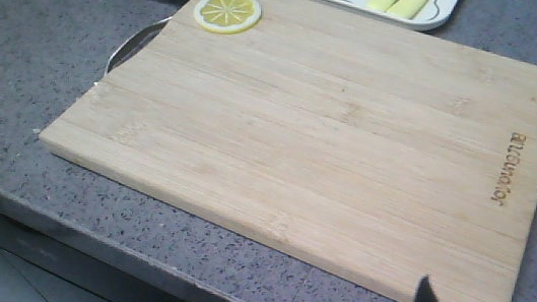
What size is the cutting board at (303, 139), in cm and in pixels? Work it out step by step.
Real size: about 32.1 cm
Edges: (101, 79), (534, 209)
Size in the image = sqrt((534 - 101)^2 + (209 - 79)^2) = 452 px
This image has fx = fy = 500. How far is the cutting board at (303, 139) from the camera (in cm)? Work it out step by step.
Depth = focal length * real size / size in the image = 500 * 32.1 / 452 = 35.5 cm
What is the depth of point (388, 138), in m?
0.354
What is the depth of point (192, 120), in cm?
36.0
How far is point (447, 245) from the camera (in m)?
0.304
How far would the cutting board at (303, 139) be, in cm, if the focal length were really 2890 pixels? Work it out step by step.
Depth = focal length * real size / size in the image = 2890 * 32.1 / 452 = 205.2 cm
